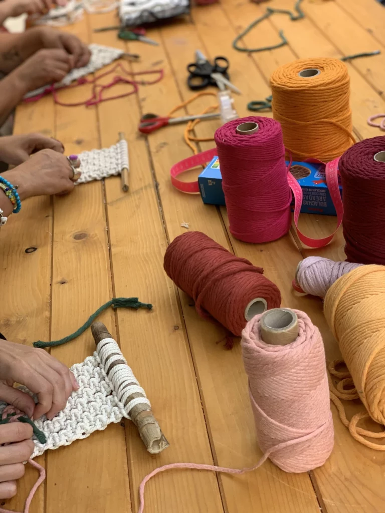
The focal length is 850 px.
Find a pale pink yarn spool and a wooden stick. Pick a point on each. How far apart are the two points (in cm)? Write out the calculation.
Pale pink yarn spool: at (290, 396), depth ~ 92.6 cm
Wooden stick: at (139, 409), depth ~ 103.0 cm
Gap across the image ~ 17.3 cm
Depth gap = 103.0 - 92.6 = 10.4 cm
Straight-line distance = sqrt(gap across the image**2 + depth gap**2) = sqrt(17.3**2 + 10.4**2) = 20.2 cm
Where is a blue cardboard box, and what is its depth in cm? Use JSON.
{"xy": [299, 171], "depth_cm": 131.8}
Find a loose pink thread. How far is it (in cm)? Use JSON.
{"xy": [101, 87], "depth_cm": 181.7}
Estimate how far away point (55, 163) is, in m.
1.396
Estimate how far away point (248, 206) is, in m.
1.230
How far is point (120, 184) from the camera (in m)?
1.466
